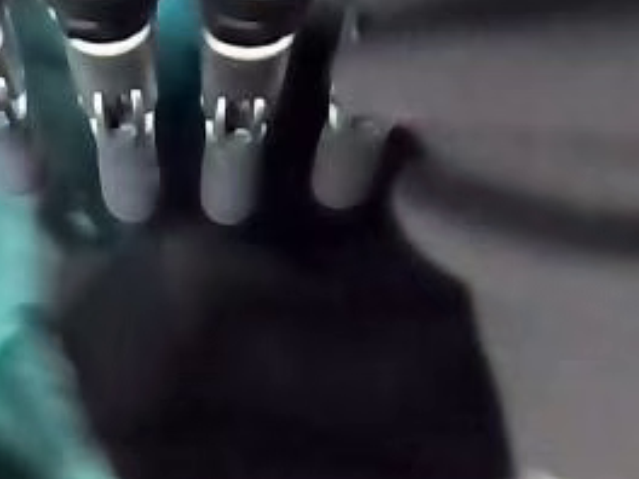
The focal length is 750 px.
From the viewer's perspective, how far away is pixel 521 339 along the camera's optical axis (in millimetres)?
67

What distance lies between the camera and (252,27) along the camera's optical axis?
4.11 inches

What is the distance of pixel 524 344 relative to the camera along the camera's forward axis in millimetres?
67

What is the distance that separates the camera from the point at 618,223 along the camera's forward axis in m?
0.058

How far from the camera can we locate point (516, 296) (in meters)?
0.064

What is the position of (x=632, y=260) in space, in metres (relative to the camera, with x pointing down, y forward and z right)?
(0.002, 0.057, 0.021)

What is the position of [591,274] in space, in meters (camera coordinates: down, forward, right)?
(0.003, 0.059, 0.019)

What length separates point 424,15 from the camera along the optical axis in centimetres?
6.0

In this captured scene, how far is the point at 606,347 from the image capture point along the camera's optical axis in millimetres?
62

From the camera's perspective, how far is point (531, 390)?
7.1cm

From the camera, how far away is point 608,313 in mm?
60

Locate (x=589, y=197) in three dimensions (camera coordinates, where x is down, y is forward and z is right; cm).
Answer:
(-0.3, 5.9, 1.9)
